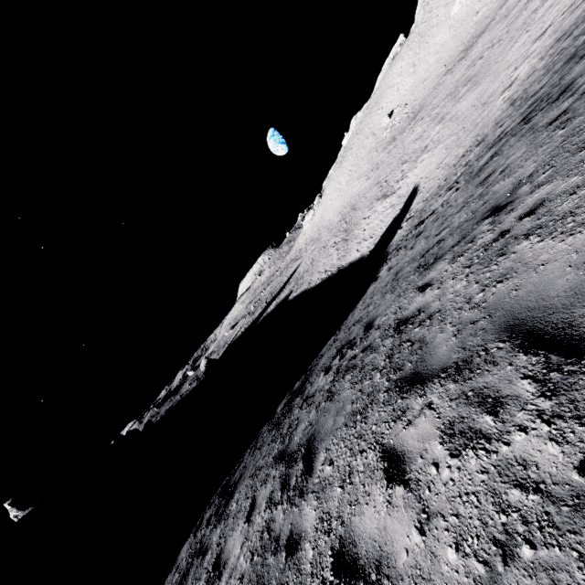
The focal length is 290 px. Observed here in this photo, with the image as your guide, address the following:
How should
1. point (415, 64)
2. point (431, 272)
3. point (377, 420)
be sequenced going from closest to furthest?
1. point (377, 420)
2. point (431, 272)
3. point (415, 64)

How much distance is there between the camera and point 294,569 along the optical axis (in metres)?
3.51

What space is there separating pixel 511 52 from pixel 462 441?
1288 inches

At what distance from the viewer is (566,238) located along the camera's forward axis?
3223 millimetres

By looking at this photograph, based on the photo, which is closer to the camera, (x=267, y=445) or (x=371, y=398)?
(x=371, y=398)

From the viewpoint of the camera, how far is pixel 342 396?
5.97 metres

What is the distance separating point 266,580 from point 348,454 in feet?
6.20

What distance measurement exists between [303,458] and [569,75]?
39.6 ft

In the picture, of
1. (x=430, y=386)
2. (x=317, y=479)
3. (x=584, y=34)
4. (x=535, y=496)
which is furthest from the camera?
(x=584, y=34)

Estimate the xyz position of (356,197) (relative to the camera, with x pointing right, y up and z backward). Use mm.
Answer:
(12351, 18133, -56062)

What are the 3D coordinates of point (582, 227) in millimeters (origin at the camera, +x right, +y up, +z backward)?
(3081, 694, -3105)

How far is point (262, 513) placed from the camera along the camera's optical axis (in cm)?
526

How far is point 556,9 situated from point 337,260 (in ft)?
97.8

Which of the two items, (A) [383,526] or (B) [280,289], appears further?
(B) [280,289]

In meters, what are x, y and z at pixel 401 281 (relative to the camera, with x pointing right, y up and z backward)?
(3.46, 0.36, -9.26)

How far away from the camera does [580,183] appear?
3.70m

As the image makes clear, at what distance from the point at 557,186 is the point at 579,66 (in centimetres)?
710

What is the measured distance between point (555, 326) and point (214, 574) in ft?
21.9

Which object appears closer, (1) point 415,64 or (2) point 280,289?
(1) point 415,64

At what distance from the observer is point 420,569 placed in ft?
7.22

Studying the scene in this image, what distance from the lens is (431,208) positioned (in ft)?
57.1

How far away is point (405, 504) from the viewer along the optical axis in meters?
2.71

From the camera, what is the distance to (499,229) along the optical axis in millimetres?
4914
